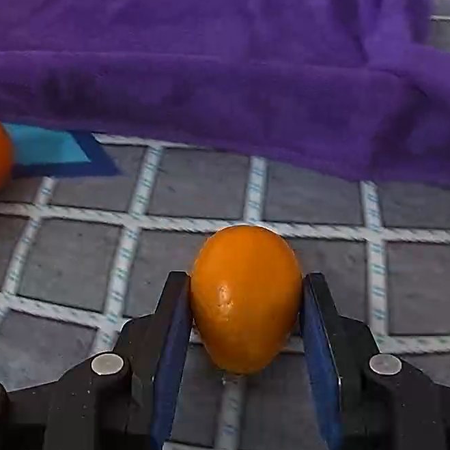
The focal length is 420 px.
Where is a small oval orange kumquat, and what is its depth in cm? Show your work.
Position in the image: (246, 297)
Edges: (190, 300), (300, 300)
Apparent size = 300 - 190 = 110 px
True size ≈ 2.8 cm
Distance = focal length * true size / apparent size = 420 * 2.8 / 110 = 10.7 cm
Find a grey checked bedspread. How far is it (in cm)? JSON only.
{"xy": [442, 279], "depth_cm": 12.8}
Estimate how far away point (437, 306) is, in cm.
12.3
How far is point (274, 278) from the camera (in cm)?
10.4
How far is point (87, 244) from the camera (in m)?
0.142
